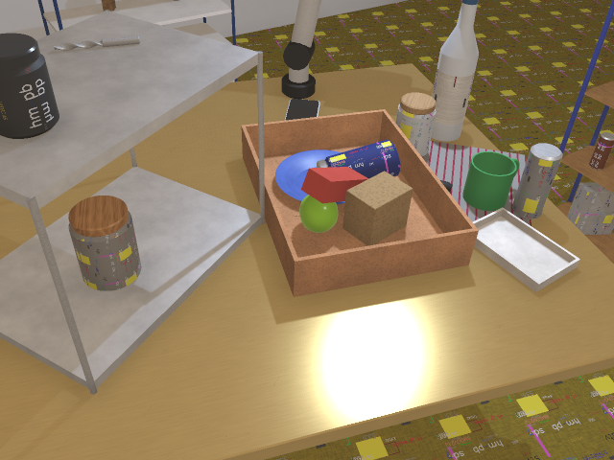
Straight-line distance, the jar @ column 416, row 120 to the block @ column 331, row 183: 31 cm.
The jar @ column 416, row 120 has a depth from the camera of 117 cm.
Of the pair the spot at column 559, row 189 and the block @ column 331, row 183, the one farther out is the spot at column 559, row 189.
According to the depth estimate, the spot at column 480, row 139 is 130 cm from the camera.
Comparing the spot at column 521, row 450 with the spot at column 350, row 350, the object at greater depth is the spot at column 521, row 450.
